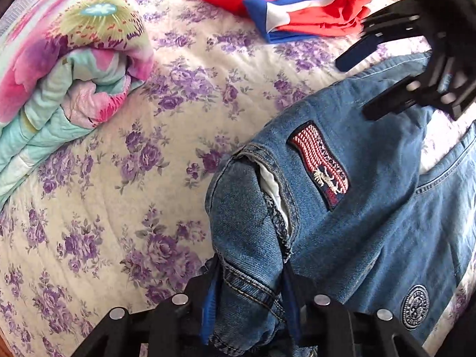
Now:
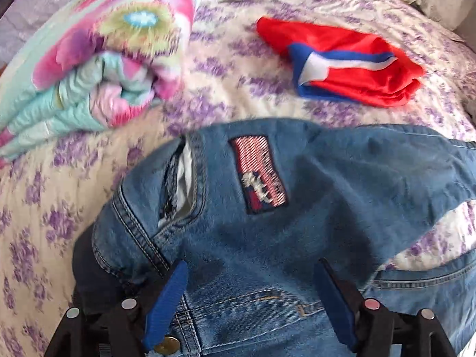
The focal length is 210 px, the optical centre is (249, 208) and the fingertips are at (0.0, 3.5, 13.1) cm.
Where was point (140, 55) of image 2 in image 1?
[111, 42]
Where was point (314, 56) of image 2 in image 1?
[271, 6]
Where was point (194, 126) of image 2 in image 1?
[185, 94]
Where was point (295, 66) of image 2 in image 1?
[256, 18]
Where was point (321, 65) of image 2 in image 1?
[281, 12]
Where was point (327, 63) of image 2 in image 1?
[283, 8]
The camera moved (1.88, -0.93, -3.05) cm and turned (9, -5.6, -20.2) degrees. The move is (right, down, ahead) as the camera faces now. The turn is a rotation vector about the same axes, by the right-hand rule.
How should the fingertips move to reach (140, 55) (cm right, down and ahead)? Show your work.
Match in image 1: (111, 42)
Lens distortion: too large to triangulate
Depth by eye ≈ 13.6 cm
Right of the camera ≈ -10.2 cm
Down from the camera ≈ -14.3 cm
From the fingertips = (right, down, depth) - fingertips = (-10.2, -14.3, 13.6) - (0.0, 3.5, 13.1) = (-10.2, -17.8, 0.5) cm
Would the fingertips close on that exact spot? no
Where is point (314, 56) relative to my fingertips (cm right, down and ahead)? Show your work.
Match in image 1: (271, 6)
Lens distortion: too large to triangulate
Depth by eye ≈ 20.2 cm
Right of the camera ≈ 8.1 cm
Down from the camera ≈ -18.9 cm
From the fingertips = (right, down, depth) - fingertips = (8.1, -18.9, 20.2) - (0.0, 3.5, 13.1) = (8.1, -22.4, 7.1) cm
Would the fingertips close on that exact spot? no
